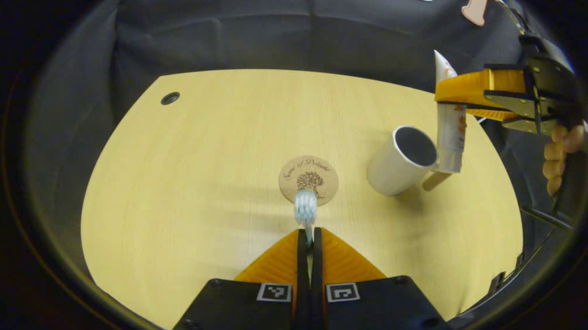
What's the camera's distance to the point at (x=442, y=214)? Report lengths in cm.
Approx. 29.8 centimetres.
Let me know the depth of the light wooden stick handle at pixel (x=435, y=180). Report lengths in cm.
Approx. 26.9 centimetres.
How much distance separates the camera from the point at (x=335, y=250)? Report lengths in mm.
Approx. 109 millimetres.
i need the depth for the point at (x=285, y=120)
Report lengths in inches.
Approx. 16.9 inches.
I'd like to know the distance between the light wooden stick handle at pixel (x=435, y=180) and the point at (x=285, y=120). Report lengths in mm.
Approx. 355 millimetres.
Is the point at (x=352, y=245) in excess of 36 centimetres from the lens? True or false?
False.
